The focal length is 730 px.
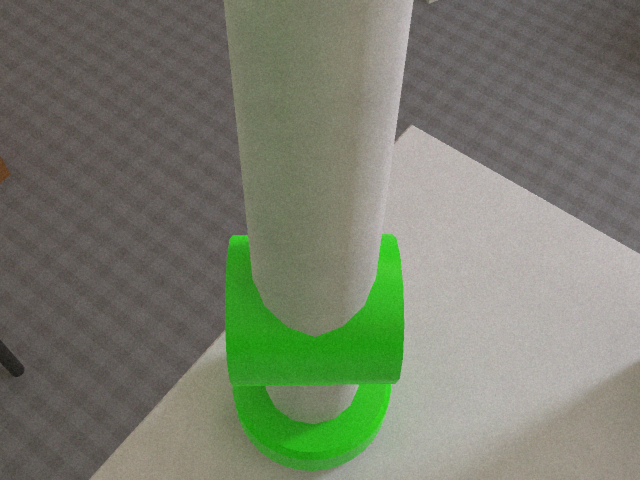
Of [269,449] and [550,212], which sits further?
[550,212]

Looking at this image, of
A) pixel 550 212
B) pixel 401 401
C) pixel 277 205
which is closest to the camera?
pixel 277 205

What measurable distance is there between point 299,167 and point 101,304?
4.642 feet

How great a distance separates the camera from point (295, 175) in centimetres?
27.1

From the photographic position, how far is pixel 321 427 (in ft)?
1.555

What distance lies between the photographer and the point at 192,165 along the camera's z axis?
1793 mm

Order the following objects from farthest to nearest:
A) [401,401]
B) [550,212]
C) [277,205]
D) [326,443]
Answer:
1. [550,212]
2. [401,401]
3. [326,443]
4. [277,205]

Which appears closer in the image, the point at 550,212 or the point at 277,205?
the point at 277,205

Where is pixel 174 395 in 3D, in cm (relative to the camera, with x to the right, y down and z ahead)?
(-10.3, 11.1, 52.0)

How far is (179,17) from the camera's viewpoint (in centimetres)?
206.5

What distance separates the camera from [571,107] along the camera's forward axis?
6.279ft

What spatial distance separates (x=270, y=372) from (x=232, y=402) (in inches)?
6.10

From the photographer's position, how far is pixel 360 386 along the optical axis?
0.489 m

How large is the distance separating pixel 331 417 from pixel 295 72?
0.294 meters

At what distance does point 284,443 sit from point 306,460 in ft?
0.058

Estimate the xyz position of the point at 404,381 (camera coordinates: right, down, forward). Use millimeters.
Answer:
(61, 102, 528)

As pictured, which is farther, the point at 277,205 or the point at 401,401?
the point at 401,401

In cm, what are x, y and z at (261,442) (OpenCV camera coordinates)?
(-3.8, 13.1, 47.2)

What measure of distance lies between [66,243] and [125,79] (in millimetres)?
513

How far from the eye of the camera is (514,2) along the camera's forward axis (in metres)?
2.122

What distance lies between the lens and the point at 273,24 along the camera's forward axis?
0.720 ft

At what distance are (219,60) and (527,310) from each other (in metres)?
1.580

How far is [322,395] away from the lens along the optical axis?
432 millimetres
